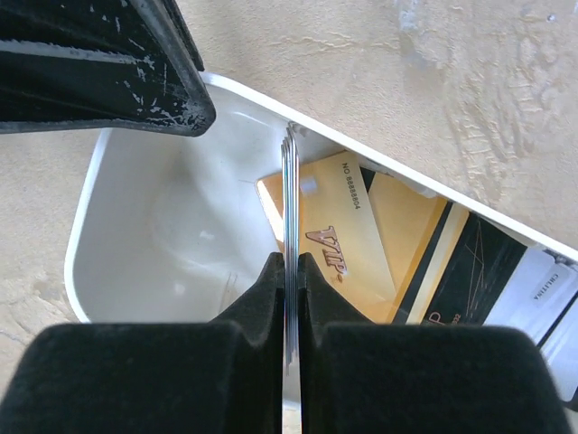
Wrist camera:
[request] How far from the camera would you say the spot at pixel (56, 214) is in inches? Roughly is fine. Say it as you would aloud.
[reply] eight inches
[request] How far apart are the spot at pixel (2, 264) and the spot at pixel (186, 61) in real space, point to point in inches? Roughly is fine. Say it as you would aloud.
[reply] eight inches
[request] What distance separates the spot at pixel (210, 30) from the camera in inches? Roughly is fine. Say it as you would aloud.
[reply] seven inches
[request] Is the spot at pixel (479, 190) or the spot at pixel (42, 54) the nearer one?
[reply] the spot at pixel (42, 54)
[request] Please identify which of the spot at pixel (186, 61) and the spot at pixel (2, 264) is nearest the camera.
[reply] the spot at pixel (186, 61)
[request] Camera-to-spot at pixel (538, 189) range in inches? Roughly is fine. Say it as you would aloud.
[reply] eight inches
